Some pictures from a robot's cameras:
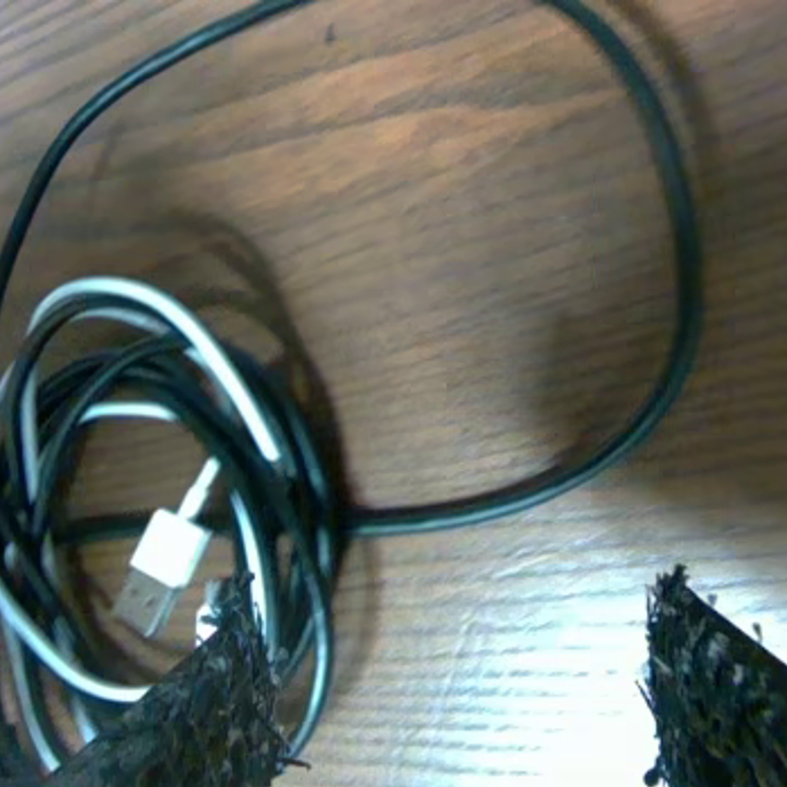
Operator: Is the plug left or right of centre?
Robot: Left
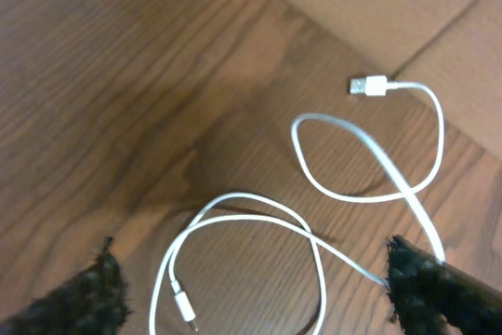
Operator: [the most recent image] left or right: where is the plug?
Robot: Right
